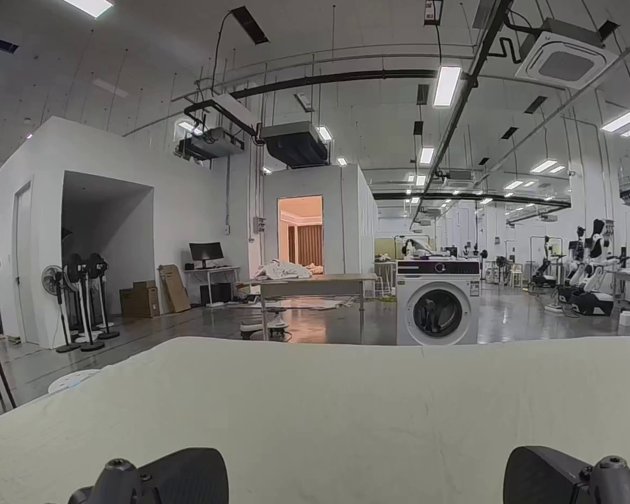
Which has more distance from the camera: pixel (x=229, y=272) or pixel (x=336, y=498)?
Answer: pixel (x=229, y=272)
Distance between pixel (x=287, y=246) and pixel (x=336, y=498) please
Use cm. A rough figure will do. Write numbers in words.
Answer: seven hundred fifty-eight centimetres
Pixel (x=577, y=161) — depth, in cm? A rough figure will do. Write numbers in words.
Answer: five hundred thirteen centimetres
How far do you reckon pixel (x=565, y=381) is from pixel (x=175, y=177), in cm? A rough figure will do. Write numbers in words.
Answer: six hundred fifty-five centimetres
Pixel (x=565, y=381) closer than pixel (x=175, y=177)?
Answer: yep
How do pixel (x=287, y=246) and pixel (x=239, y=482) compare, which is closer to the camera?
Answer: pixel (x=239, y=482)
